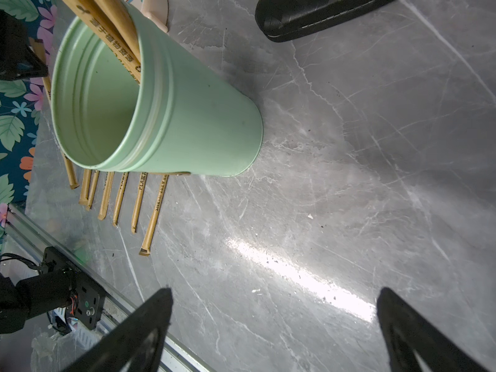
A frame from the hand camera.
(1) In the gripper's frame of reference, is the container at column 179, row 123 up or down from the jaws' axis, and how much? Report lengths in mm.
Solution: up by 57 mm
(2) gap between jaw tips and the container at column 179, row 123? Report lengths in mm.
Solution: 117 mm
